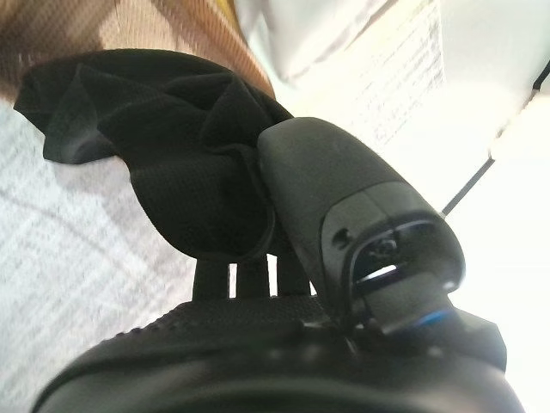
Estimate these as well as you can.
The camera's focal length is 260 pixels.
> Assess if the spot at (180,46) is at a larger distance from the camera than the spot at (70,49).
yes
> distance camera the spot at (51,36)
The distance from the camera to the spot at (51,36) is 42.8 centimetres.
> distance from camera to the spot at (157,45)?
The spot at (157,45) lies at roughly 51.7 centimetres from the camera.
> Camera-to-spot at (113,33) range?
The spot at (113,33) has a depth from the camera of 47.3 centimetres.
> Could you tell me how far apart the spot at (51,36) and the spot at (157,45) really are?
Measured in 3D, the distance from the spot at (51,36) to the spot at (157,45) is 16.9 centimetres.
